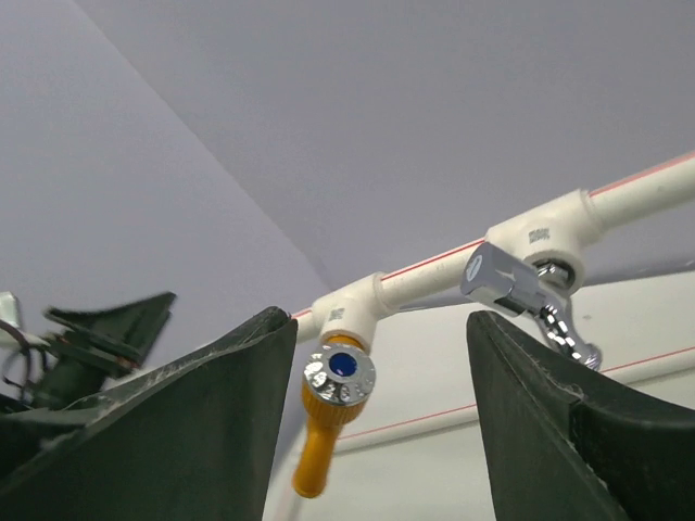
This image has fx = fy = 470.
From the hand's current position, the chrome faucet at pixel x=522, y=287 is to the right.
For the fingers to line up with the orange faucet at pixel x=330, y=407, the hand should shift 2.7 centimeters left.
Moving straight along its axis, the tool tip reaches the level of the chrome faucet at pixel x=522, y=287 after 5.3 centimeters.
